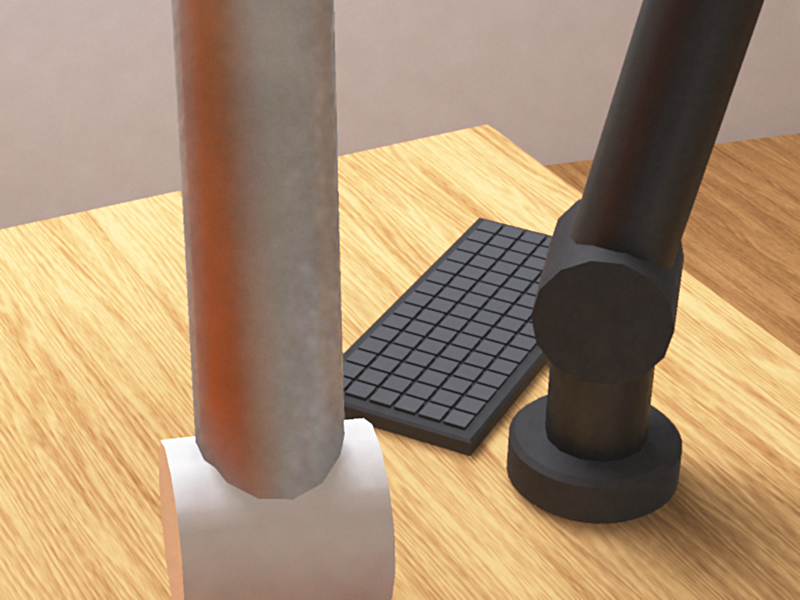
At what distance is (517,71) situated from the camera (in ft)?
11.082

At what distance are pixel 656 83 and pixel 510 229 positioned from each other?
0.455 m

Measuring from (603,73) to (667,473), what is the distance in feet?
7.337

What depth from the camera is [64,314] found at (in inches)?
58.13

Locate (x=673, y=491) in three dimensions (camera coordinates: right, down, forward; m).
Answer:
(0.181, 0.127, 1.288)

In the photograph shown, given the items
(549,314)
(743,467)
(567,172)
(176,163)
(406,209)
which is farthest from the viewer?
(567,172)

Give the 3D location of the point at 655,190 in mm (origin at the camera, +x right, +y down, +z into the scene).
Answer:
(153, -65, 1164)

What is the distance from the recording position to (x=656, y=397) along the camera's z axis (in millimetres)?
1399

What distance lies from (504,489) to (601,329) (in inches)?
6.09

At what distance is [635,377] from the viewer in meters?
1.213

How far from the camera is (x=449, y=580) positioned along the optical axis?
3.978ft

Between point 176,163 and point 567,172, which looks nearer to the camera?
point 176,163

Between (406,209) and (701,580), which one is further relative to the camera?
(406,209)

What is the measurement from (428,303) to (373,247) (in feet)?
0.399

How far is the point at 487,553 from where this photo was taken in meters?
1.237

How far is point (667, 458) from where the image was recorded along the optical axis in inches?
50.09

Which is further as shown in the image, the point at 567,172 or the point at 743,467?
the point at 567,172

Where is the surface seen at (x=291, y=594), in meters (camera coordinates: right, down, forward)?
(-0.051, 0.138, 0.915)

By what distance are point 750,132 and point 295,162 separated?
284.5 cm

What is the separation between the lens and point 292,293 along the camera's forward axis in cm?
87.2

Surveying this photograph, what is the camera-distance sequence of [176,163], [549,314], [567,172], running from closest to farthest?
[549,314], [176,163], [567,172]

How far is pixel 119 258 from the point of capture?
1553mm

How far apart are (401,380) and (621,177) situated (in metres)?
0.281
